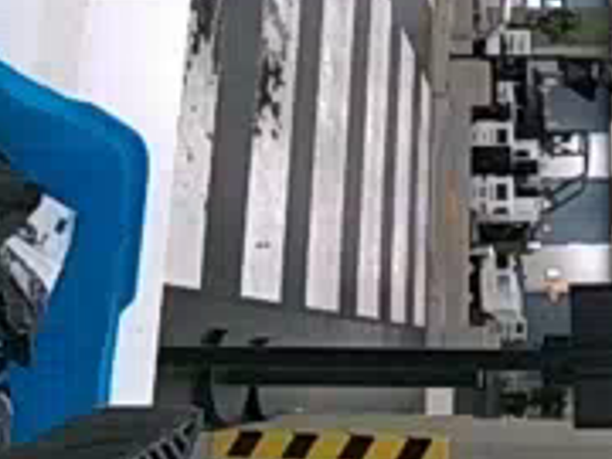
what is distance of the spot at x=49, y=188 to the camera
Approximately 0.55 m.
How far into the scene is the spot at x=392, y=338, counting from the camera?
Estimated at 5.35 m.
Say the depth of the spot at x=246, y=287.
That's 2.88 m.
